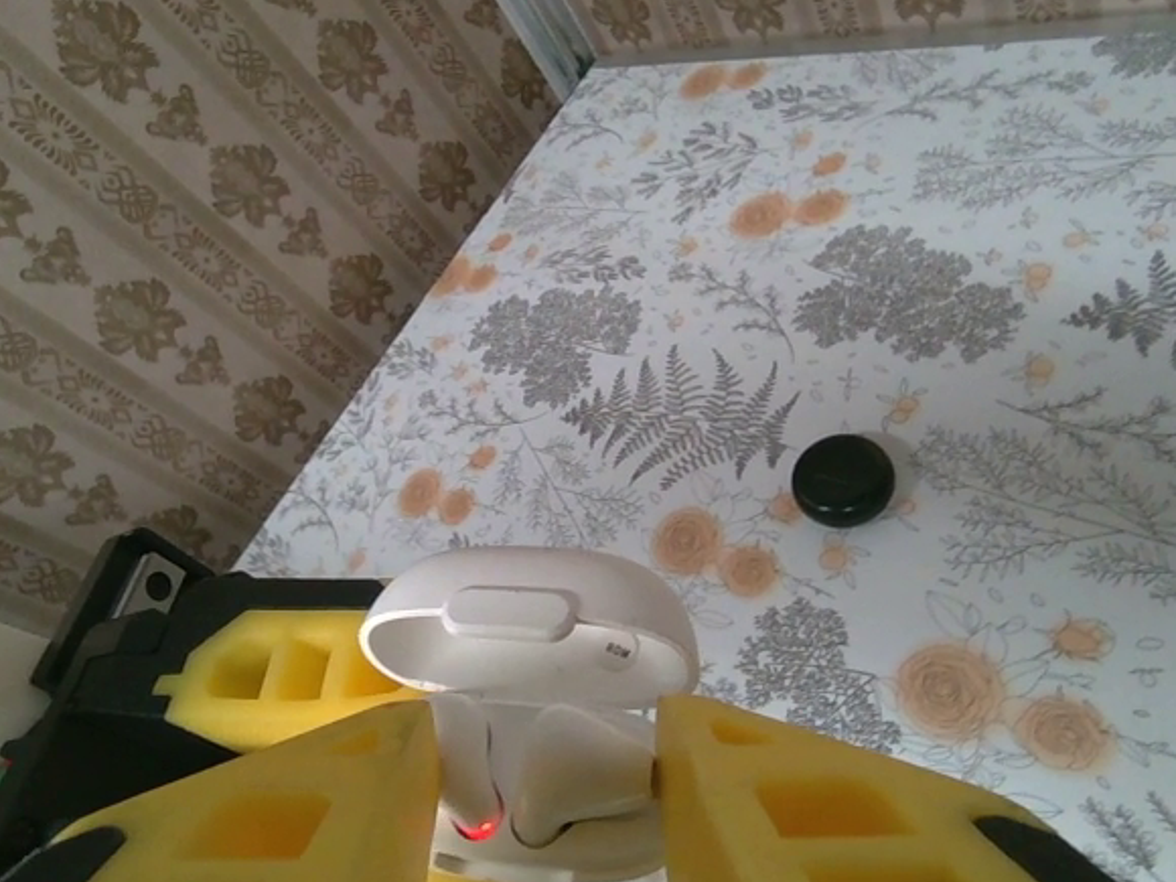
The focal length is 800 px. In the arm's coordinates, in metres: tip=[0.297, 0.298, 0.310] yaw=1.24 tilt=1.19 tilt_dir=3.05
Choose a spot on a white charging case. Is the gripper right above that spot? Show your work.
White charging case: at (524, 631)
Going straight down, the gripper lands at: (546, 736)
Offset right in the picture ≈ 0.001 m
Offset up in the picture ≈ 0.011 m
Picture right, in the arm's axes = (cos(yaw), sin(yaw)) = (cos(1.24), sin(1.24)) = (0.325, 0.946)
Picture up, in the arm's axes = (-sin(yaw), cos(yaw)) = (-0.946, 0.325)
Move = offset right * picture right + offset up * picture up = 0.001 * (0.325, 0.946) + 0.011 * (-0.946, 0.325) = (-0.010, 0.005) m
Goal = tip + move = (0.297, 0.298) + (-0.010, 0.005) = (0.287, 0.303) m
Distance to move = sqrt((-0.010)^2 + 0.005^2) = 0.011 m
Lined up (within 0.02 m)? 0.011 < 0.02, so yes
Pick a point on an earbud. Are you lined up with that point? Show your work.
Earbud: at (589, 769)
Going straight down, the gripper lands at: (546, 736)
Offset right in the picture ≈ 0.004 m
Offset up in the picture ≈ -0.004 m
Picture right, in the arm's axes = (cos(yaw), sin(yaw)) = (cos(1.24), sin(1.24)) = (0.325, 0.946)
Picture up, in the arm's axes = (-sin(yaw), cos(yaw)) = (-0.946, 0.325)
Move = offset right * picture right + offset up * picture up = 0.004 * (0.325, 0.946) + (-0.004) * (-0.946, 0.325) = (0.005, 0.002) m
Goal = tip + move = (0.297, 0.298) + (0.005, 0.002) = (0.302, 0.300) m
Distance to move = sqrt(0.005^2 + 0.002^2) = 0.005 m
Lined up (within 0.02 m)? 0.005 < 0.02, so yes
